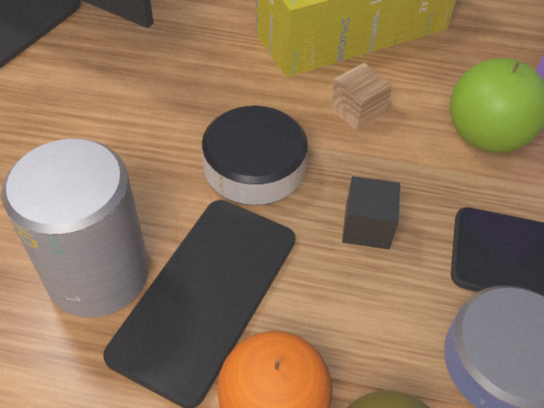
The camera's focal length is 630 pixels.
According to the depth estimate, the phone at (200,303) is 43.6 cm from the camera.
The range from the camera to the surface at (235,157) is 48.4 cm.
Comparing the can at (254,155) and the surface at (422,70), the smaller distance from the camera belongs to the can at (254,155).
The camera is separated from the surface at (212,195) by 50.8 cm.
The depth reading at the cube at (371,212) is 45.3 cm.
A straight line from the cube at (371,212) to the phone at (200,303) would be 13.9 cm long.
